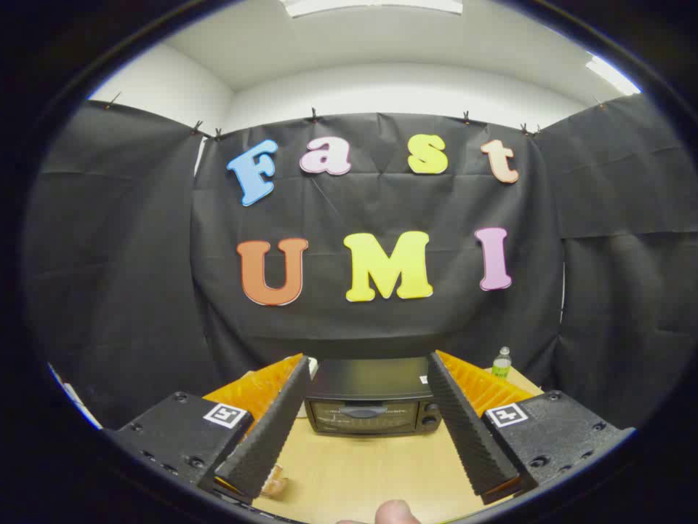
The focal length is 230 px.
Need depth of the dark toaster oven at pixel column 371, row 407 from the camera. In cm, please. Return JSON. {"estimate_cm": 40.8}
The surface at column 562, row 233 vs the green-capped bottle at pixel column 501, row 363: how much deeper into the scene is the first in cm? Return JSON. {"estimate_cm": 29.2}
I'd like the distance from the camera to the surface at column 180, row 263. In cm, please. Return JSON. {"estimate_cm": 83.9}
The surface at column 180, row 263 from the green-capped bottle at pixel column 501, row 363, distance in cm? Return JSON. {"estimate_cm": 129.6}
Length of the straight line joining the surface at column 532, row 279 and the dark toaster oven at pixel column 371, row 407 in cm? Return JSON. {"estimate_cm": 96.0}
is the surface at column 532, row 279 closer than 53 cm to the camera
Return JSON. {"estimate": false}
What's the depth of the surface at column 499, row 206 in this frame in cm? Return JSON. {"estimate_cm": 89.5}
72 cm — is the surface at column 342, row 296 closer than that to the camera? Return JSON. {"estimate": false}
